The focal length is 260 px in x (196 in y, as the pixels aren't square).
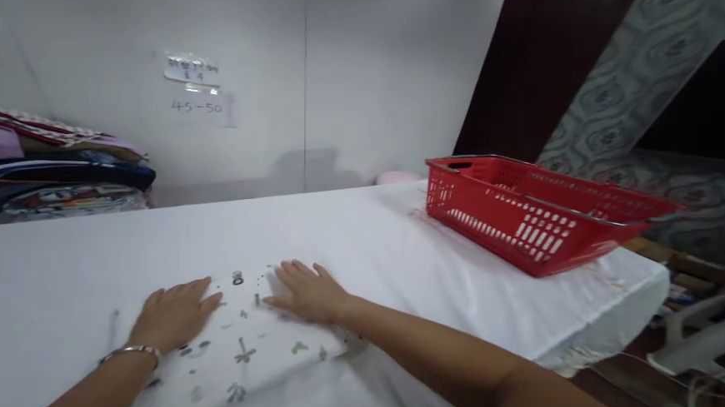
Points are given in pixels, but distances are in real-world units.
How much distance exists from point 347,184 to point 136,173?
1.24m

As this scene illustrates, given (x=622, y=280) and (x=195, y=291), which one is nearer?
(x=195, y=291)

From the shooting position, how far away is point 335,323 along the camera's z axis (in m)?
0.39

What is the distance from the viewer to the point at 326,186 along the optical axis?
71.38 inches

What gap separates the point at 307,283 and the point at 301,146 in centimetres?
125.2

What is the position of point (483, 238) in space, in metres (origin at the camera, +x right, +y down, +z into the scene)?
(0.318, 0.123, 0.729)

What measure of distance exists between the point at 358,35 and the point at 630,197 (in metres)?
1.47

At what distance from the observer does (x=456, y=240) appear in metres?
0.75

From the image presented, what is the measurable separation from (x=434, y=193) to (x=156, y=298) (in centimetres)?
76.1

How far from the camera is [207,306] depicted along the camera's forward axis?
1.307ft

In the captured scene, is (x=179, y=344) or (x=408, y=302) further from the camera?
(x=408, y=302)

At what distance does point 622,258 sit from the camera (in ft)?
2.60

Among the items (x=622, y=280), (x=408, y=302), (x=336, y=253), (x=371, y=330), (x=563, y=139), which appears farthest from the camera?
(x=563, y=139)

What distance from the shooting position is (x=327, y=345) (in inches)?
14.15

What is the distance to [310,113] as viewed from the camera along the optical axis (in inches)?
55.64

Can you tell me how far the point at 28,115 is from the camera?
0.69 m

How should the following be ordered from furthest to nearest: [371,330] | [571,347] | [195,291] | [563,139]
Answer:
[563,139], [571,347], [195,291], [371,330]

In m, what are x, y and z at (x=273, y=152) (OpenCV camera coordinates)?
(-0.492, -0.378, 1.373)

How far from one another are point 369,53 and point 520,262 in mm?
1525

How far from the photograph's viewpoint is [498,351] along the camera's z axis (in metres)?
0.30

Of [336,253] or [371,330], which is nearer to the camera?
[371,330]

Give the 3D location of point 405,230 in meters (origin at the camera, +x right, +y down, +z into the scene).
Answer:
(0.118, 0.102, 0.766)

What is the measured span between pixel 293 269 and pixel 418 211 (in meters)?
0.56
